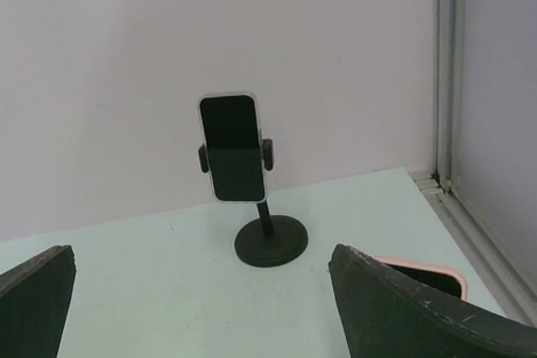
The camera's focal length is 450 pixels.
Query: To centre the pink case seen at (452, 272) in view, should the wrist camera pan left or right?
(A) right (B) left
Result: A
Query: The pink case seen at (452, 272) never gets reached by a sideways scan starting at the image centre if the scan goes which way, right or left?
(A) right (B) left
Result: B
